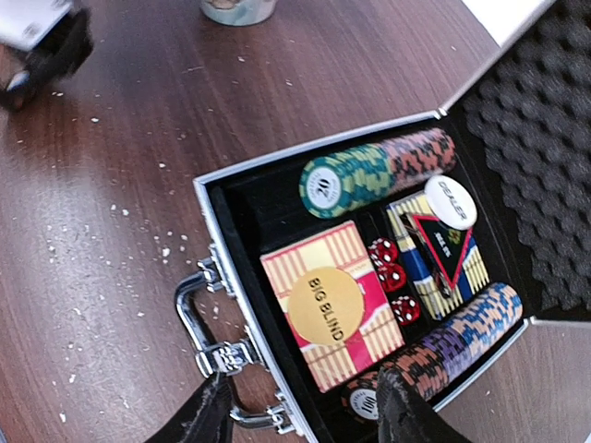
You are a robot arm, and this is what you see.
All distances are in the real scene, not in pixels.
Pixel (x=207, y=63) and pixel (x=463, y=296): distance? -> 27.8 centimetres.
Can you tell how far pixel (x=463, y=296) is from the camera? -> 20.9 centimetres.
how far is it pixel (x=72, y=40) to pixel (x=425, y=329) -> 28.3 centimetres.
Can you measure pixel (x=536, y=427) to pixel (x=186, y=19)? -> 56.8 centimetres.
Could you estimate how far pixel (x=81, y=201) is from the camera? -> 18.2 centimetres.
